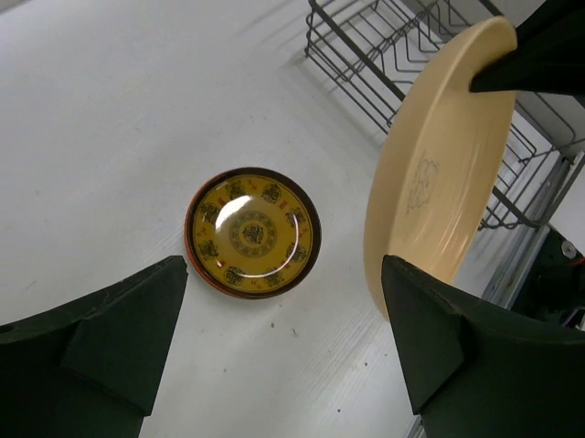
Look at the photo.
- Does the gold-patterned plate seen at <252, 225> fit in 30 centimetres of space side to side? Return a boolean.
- True
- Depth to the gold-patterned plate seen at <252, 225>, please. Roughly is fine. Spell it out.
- Forty-one centimetres.
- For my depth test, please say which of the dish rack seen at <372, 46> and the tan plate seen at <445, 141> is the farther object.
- The dish rack.
